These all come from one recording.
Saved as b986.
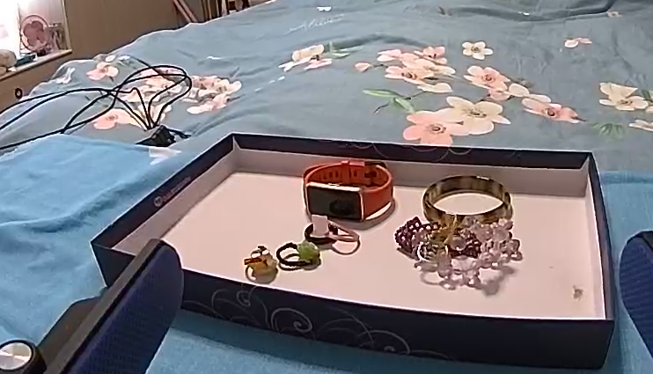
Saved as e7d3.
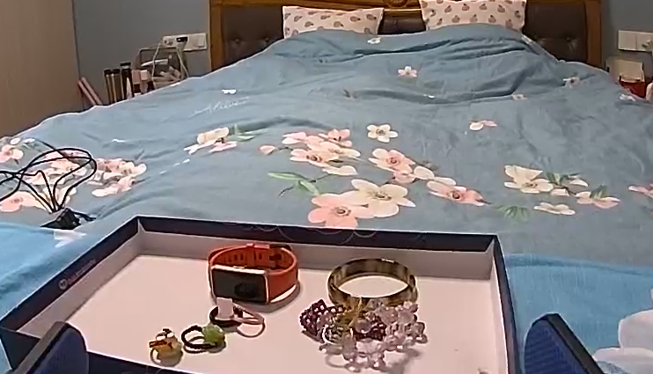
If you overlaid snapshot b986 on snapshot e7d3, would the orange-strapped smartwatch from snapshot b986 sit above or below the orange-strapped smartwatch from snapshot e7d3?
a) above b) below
a)
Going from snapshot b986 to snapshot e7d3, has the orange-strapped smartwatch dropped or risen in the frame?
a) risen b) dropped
b)
